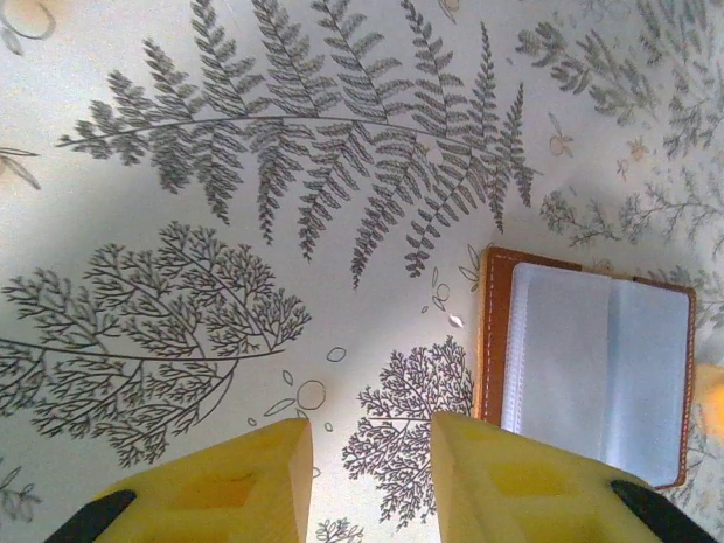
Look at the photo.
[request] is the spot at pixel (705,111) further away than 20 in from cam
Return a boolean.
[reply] false
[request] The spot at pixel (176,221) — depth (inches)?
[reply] Somewhere near 4.5 in.
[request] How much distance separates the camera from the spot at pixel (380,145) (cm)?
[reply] It's about 14.6 cm away.
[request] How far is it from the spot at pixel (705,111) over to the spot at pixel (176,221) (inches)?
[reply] Best guess: 11.8 in.
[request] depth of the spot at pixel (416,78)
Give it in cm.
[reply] About 15.3 cm from the camera.
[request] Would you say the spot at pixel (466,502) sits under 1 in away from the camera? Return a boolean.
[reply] false
